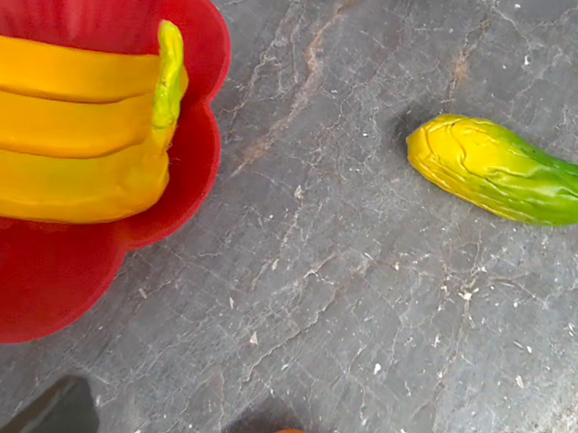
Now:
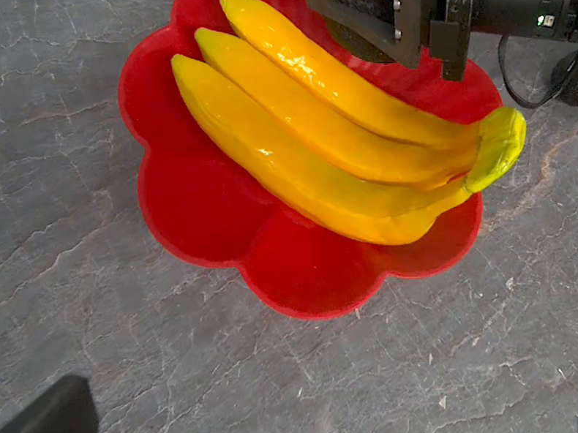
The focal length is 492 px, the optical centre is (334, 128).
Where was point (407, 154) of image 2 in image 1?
[120, 111]
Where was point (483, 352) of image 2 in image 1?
[285, 272]
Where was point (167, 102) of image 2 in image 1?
out of view
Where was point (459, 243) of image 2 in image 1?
[201, 182]
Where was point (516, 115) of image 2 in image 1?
[168, 30]
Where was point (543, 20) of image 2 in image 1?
moved
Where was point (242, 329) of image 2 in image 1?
[16, 367]
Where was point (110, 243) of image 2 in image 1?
out of view
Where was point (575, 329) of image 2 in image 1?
[372, 207]
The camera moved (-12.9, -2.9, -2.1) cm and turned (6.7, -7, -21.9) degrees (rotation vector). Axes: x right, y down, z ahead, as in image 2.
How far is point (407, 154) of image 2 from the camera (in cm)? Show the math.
In image 1: (120, 111)
Lens distortion: small
Without the rotation = (120, 111) rotated by (-6.7, 7, 21.9) degrees = (198, 103)
Disparity in x = 198 − 407 = -209 px
Pixels from centre = 198 − 334 = -136 px
Depth = (focal length × move right − pixels from centre × move ahead) ÷ disparity = (492 × (-12.9) − (-136) × (-2.1)) ÷ (-209) = (-6346.8 − 285.6) ÷ (-209) = -6632.4 ÷ (-209) = 31.7 cm
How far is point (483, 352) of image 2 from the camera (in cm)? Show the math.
In image 1: (285, 272)
Lens distortion: small, but non-square pixels can throw off triangulation
Depth by eye ≈ 32.5 cm
